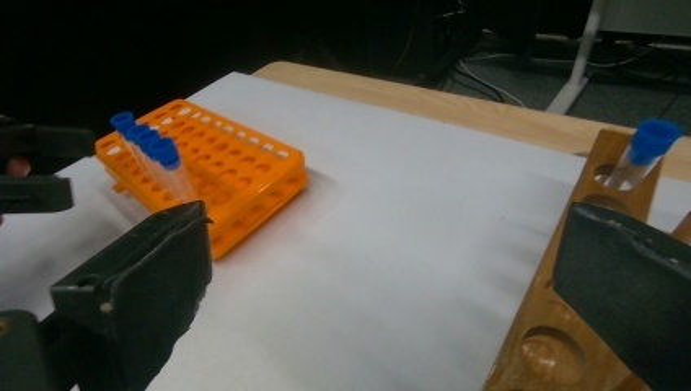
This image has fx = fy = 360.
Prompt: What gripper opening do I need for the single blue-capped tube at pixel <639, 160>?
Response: 1.5 centimetres

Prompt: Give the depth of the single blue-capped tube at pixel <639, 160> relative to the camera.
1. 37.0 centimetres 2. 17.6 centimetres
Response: 2

